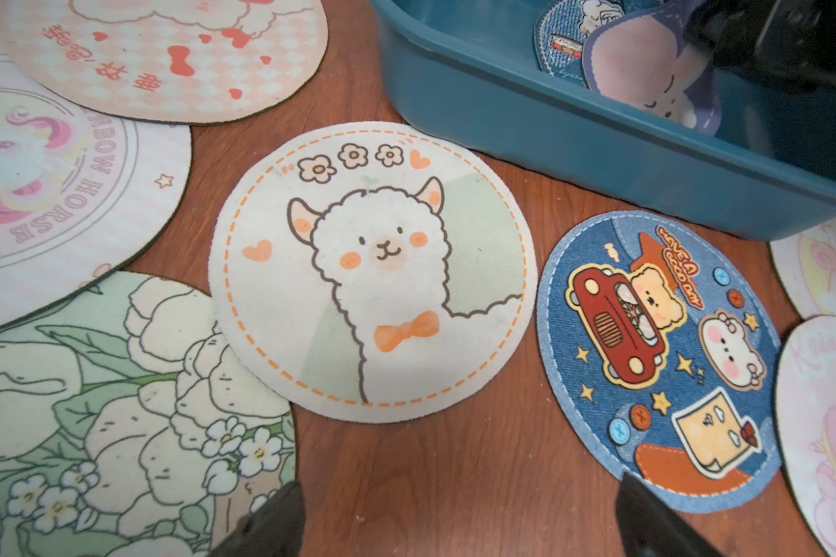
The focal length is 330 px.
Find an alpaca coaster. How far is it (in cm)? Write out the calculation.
Position in the image: (374, 265)
Edge pixels: (216, 303), (531, 240)
Apparent span = √((531 − 216)² + (303 − 240)²) = 321 px
True span ≈ 17.4 cm
Distance from the camera = focal length × true span / apparent span = 330 × 17.4 / 321 = 17.9 cm
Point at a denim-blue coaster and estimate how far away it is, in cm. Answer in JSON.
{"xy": [659, 337], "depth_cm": 21.0}
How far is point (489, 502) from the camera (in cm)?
15.8
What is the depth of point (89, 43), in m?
0.189
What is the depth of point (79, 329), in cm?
14.4
